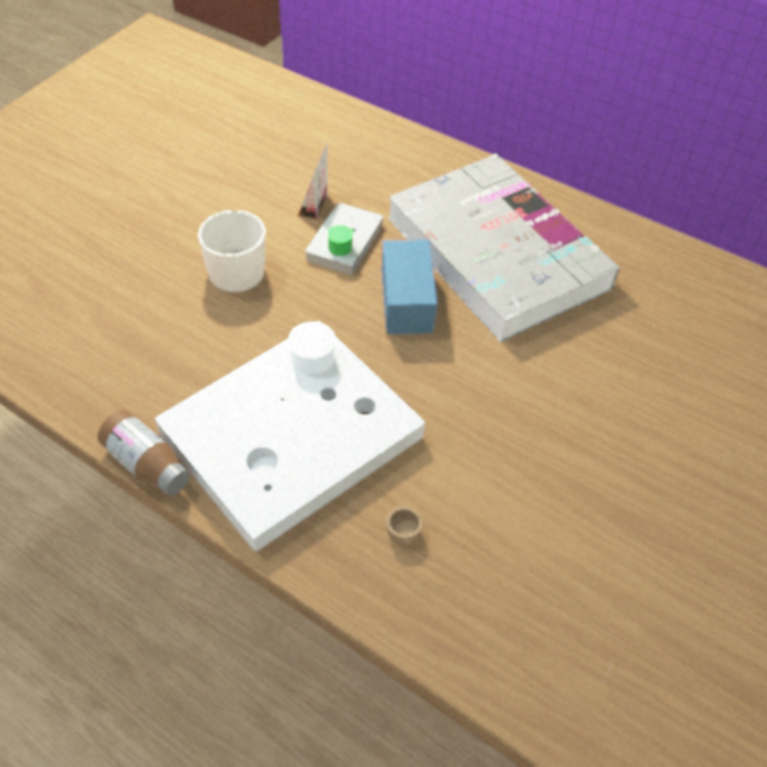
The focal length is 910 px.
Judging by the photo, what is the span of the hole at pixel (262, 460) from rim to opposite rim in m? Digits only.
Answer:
0.03
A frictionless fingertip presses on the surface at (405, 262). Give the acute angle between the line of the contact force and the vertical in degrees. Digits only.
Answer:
0
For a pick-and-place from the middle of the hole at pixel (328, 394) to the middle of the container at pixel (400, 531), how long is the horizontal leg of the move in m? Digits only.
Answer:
0.16
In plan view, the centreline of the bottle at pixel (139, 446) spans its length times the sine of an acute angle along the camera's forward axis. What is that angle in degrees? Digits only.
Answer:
40
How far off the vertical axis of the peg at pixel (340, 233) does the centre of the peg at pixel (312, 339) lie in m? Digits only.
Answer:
0.18
